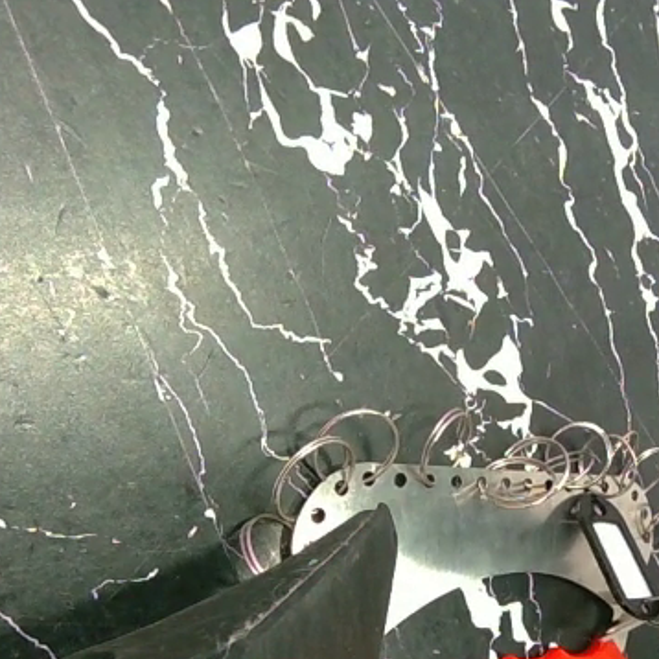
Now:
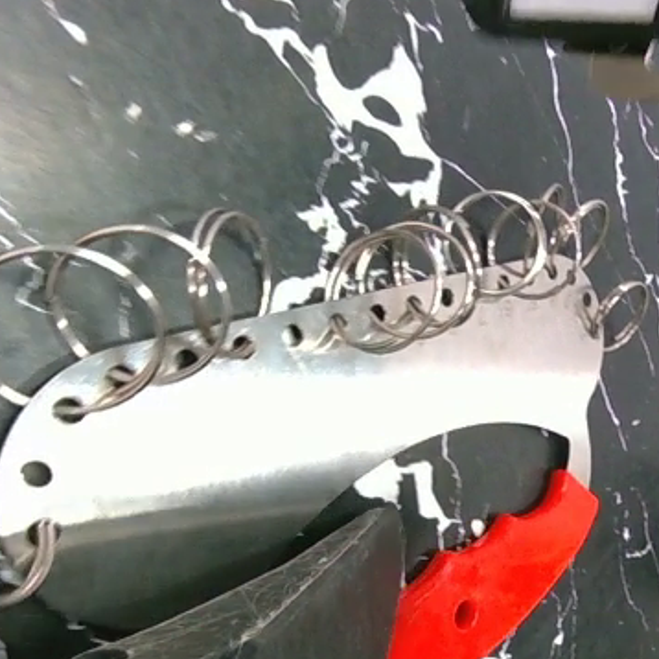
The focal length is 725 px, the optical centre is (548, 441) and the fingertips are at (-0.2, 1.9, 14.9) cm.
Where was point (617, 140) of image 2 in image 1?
out of view
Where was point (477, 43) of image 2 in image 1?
[556, 319]
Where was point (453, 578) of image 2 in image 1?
out of view
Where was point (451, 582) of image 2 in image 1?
out of view
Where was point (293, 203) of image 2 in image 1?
[441, 446]
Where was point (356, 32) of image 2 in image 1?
[480, 335]
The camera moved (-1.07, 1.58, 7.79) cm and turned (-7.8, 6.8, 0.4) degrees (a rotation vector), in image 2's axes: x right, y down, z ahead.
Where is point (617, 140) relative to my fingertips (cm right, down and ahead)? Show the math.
Same point in image 1: out of view, so can't triangulate
Depth by eye ~ 21.5 cm
Right of the camera = (x - centre x) * depth / focal length = (617 - 548) * 21.5 / 725 = 2.0 cm
Down from the camera = (y - centre y) * depth / focal length = (140 - 441) * 21.5 / 725 = -8.9 cm
From the fingertips = (right, down, depth) - fingertips = (2.0, -8.9, 21.5) - (-0.2, 1.9, 14.9) = (2.2, -10.8, 6.6) cm
Is that point where the fingertips would close? no
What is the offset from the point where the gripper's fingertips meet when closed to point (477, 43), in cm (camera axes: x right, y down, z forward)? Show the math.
Same point in image 1: (556, 319)
Lens distortion: small
Corrected for the turn = (556, 319) rotated by (7.8, -6.8, -0.4) degrees = (467, 214)
Shift in y = 214 - 43 = 171 px
Pixels from centre = 214 - 441 = -227 px
Depth = (focal length * move down - pixels from centre * move ahead) / shift = (725 * 1.58 - (-227) * 7.79) / 171 = (1145.5 - (-1768.33)) / 171 = 2913.83 / 171 = 17.0 cm
Right of the camera = (x - centre x) * depth / focal length = (477 - 548) * 17.0 / 725 = -1.7 cm
Down from the camera = (y - centre y) * depth / focal length = (43 - 441) * 17.0 / 725 = -9.3 cm
From the fingertips = (right, down, depth) - fingertips = (-1.7, -9.3, 17.0) - (-0.2, 1.9, 14.9) = (-1.5, -11.2, 2.1) cm
Is that point where the fingertips would close? no
